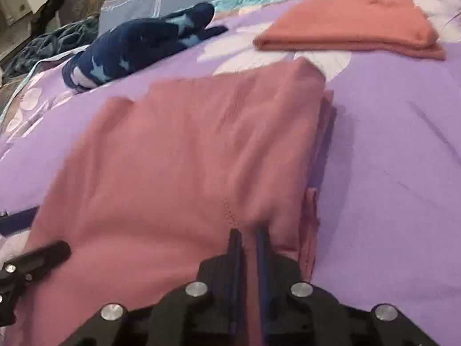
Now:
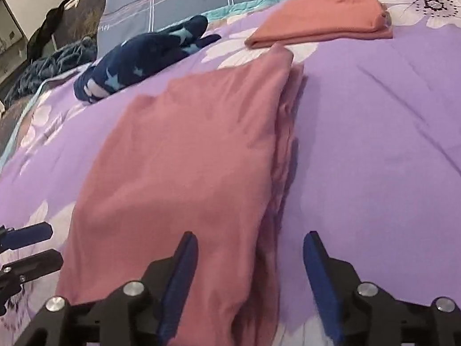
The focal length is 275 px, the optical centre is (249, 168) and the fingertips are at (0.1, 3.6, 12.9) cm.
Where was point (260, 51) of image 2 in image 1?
[271, 57]
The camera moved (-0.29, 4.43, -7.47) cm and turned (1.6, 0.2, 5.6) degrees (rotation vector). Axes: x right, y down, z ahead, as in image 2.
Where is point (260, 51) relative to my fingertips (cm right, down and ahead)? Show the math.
In image 1: (271, 57)
Lens distortion: too large to triangulate
Estimated depth ≈ 32.2 cm
Right of the camera ≈ 1.4 cm
Down from the camera ≈ -14.6 cm
From the fingertips = (right, down, depth) − fingertips = (1.4, -14.6, 32.2) − (0.1, 3.6, 12.9) = (1.3, -18.2, 19.3) cm
Between the fingers? no
